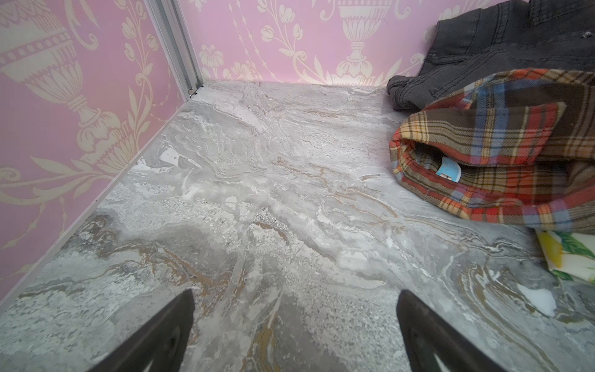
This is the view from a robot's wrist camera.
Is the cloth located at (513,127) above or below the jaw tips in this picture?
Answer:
above
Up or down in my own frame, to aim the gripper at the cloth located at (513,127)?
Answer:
up
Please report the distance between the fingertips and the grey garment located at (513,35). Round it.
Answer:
43 centimeters
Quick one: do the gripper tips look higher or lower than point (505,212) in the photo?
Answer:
lower
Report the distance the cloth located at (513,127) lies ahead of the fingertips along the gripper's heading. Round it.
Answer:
11 centimeters
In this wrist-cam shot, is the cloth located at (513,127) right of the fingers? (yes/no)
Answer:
yes
